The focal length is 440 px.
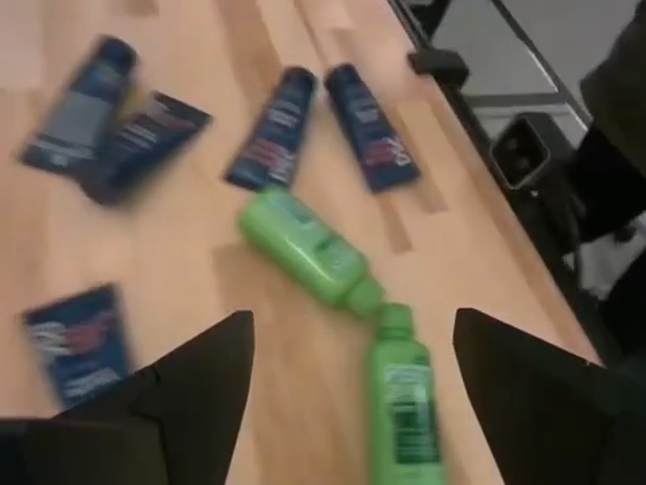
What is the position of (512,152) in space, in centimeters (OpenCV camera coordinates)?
(14.5, -6.9, 33.4)

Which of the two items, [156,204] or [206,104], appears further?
[206,104]

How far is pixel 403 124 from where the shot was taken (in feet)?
1.208

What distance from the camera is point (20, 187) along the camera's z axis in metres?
0.262

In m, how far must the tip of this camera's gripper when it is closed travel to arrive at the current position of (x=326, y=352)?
0.148

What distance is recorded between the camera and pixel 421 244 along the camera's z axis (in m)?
0.307

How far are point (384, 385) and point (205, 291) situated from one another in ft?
0.374

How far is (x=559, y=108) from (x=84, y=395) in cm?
208.6

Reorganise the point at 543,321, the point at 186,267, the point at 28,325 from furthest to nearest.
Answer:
the point at 543,321 > the point at 186,267 > the point at 28,325

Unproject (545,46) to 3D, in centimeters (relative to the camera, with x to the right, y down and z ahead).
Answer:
(107.1, -94.2, 209.3)

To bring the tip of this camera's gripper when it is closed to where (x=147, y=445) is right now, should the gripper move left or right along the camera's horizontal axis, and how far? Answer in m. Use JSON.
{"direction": "left", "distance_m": 0.031}

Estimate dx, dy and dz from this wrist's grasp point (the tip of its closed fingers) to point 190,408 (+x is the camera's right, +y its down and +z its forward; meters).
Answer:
(-0.029, 0.005, -0.044)

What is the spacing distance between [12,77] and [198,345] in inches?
12.82

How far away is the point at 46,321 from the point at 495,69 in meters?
2.035

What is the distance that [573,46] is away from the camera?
2079mm

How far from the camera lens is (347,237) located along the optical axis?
29.6 centimetres

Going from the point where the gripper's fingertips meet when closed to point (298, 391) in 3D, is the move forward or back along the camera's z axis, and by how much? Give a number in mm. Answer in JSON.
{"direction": "forward", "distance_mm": 126}

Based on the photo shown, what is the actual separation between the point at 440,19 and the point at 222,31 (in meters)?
0.462

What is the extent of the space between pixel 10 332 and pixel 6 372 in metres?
0.021

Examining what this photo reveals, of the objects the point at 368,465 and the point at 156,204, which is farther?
the point at 156,204

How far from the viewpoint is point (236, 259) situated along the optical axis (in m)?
0.269

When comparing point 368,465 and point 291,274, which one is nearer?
point 368,465

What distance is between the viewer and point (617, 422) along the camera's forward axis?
0.187 ft

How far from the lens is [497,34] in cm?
203.4

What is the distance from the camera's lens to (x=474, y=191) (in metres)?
0.347

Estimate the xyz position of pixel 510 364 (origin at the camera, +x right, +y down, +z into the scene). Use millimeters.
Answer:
(35, 23, 81)

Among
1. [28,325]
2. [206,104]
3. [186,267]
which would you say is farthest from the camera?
[206,104]
